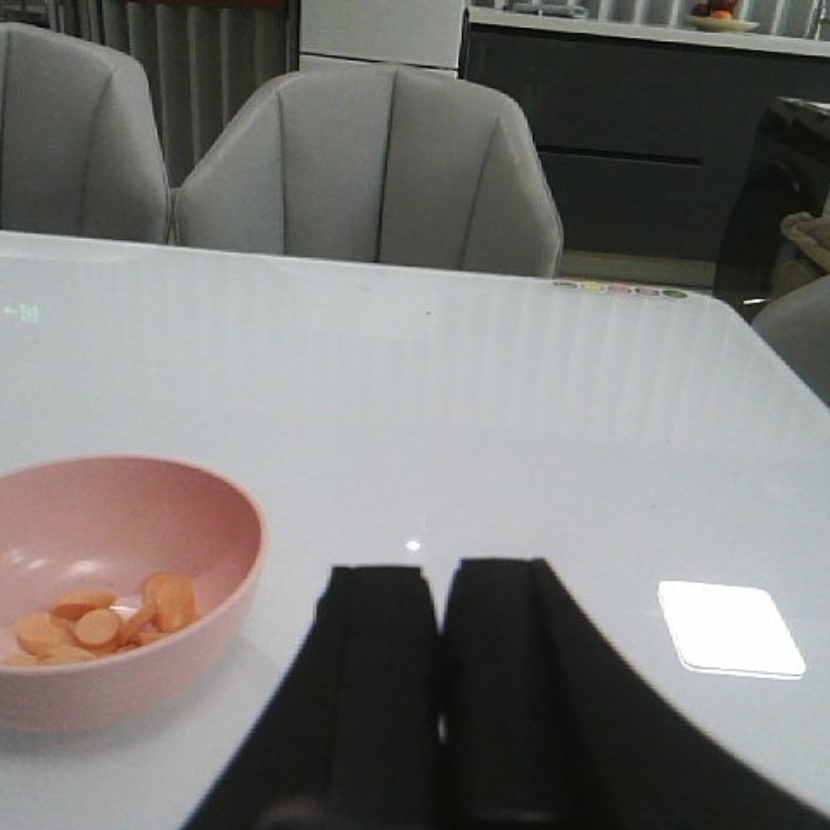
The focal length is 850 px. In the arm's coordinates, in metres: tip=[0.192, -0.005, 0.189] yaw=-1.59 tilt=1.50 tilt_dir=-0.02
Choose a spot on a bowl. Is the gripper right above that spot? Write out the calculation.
Bowl: pixel (35, 535)
Spot straight below the gripper: (442, 628)
Error right in the image ≈ -0.159 m
Error up in the image ≈ 0.208 m
Image right, in the arm's axes = (cos(yaw), sin(yaw)) = (cos(-1.59), sin(-1.59)) = (-0.019, -1.000)
Image up, in the arm's axes = (-sin(yaw), cos(yaw)) = (1.000, -0.019)
Move = error right × image right + error up × image up = -0.159 × (-0.019, -1.000) + 0.208 × (1.000, -0.019) = (0.211, 0.155) m
Goal = tip + move = (0.192, -0.005) + (0.211, 0.155) = (0.403, 0.150) m
Length of the move = √(0.211² + 0.155²) = 0.262 m
Lined up (within 0.02 m)? 0.262 ≥ 0.02, so no
